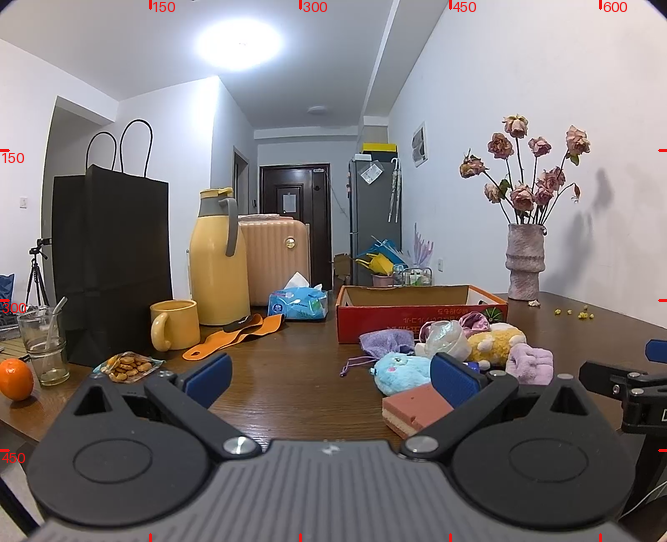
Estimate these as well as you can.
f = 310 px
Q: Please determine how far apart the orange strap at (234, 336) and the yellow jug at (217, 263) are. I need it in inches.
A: 6.9in
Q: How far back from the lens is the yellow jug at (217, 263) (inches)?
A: 25.9in
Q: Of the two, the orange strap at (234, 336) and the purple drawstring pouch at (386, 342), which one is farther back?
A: the orange strap
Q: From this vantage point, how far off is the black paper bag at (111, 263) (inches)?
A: 16.3in
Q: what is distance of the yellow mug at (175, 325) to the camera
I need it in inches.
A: 20.0in
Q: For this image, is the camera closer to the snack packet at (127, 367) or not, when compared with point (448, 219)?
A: yep
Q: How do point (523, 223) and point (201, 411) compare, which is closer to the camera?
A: point (201, 411)
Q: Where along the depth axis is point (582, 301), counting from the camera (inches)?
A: 31.3in
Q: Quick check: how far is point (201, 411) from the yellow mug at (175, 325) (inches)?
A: 19.9in
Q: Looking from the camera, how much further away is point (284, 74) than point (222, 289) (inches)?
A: 86.9in
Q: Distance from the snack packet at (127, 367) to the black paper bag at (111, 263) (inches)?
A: 6.7in
